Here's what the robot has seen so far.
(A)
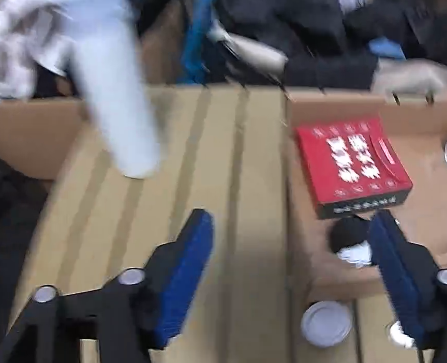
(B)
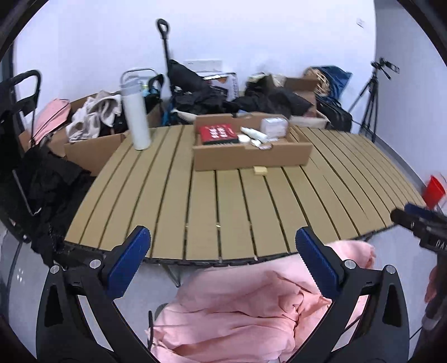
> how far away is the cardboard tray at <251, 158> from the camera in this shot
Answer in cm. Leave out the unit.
40.7
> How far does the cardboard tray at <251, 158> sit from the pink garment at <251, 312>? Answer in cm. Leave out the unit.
32.7
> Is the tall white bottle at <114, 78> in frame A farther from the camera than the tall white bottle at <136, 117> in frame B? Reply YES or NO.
NO
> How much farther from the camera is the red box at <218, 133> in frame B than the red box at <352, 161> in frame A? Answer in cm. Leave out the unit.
18.6
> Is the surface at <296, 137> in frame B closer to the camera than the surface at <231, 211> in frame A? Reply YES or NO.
NO
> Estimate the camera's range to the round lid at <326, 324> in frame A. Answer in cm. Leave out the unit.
24.1
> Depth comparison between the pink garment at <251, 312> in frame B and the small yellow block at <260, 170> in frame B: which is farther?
small yellow block
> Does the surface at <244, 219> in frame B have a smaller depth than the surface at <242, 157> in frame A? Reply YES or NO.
YES
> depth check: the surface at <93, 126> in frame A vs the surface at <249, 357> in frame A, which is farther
surface at <93, 126> in frame A
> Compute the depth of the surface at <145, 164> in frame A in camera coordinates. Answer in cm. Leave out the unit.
36.2
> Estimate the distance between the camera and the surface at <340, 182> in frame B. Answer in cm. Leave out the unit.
38.9
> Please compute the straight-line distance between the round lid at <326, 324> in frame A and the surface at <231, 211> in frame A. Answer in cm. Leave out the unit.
15.2
